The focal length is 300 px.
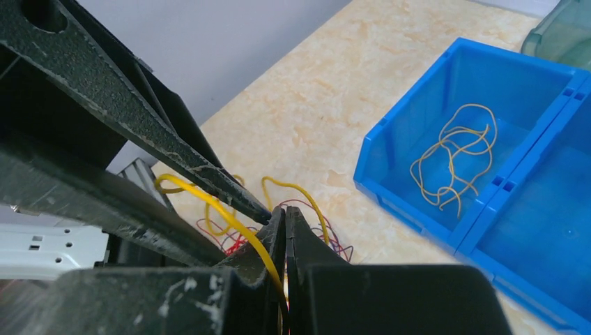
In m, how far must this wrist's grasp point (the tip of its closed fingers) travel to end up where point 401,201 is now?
0.269

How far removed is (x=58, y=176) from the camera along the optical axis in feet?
0.280

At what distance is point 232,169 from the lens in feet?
1.861

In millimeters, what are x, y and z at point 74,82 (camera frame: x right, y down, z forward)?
(-59, -23, 80)

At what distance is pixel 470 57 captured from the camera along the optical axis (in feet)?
1.338

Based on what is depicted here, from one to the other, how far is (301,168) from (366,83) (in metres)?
0.211

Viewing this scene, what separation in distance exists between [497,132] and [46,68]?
49.5 cm

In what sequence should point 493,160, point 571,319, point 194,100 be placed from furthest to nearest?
1. point 194,100
2. point 493,160
3. point 571,319

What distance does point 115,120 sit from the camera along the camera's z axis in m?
0.085

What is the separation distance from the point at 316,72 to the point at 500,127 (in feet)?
1.150

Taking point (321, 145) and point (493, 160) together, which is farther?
point (321, 145)

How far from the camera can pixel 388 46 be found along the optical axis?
0.605 meters

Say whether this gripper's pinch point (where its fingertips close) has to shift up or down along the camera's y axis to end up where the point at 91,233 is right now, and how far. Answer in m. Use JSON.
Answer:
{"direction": "down", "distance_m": 0.056}

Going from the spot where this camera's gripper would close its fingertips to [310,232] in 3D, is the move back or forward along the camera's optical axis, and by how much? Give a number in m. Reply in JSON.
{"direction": "back", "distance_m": 0.043}

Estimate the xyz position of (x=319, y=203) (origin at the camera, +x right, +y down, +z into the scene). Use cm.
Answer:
(3.8, 5.3, 47.6)

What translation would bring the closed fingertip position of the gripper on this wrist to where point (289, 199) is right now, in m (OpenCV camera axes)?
(-0.006, 0.029, 0.345)

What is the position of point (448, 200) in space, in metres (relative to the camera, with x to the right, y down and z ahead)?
(0.208, 0.042, 0.408)

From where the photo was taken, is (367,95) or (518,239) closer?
(518,239)

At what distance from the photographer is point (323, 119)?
1.837 feet

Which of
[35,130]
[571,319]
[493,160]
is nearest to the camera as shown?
[35,130]

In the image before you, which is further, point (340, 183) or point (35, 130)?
point (340, 183)

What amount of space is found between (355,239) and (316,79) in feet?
1.135

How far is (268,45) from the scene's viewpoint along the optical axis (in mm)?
707

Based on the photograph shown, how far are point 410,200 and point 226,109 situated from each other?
43.0 centimetres

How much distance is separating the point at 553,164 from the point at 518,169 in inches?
5.86

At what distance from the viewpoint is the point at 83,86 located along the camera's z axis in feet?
0.264

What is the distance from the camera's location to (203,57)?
0.629 metres
